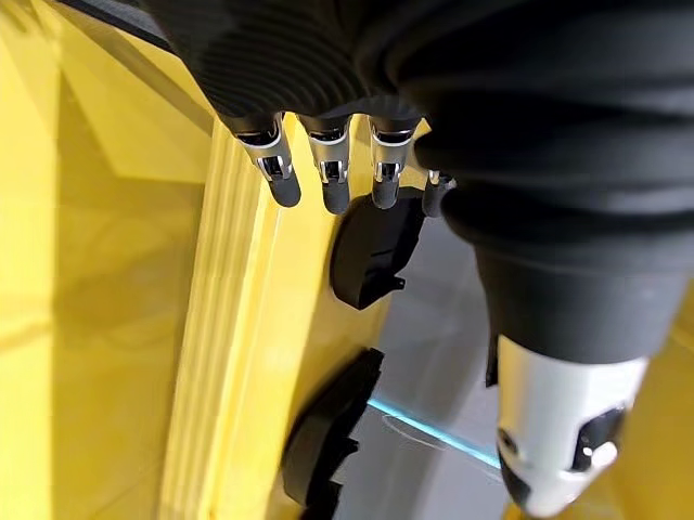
Using depth, how far is point (x=182, y=496) from point (x=342, y=224)?
~26.6 cm

Calculate the distance from point (x=255, y=44) to point (x=333, y=72).
~1.7 cm

please estimate depth for point (x=333, y=72)
~7.7 cm

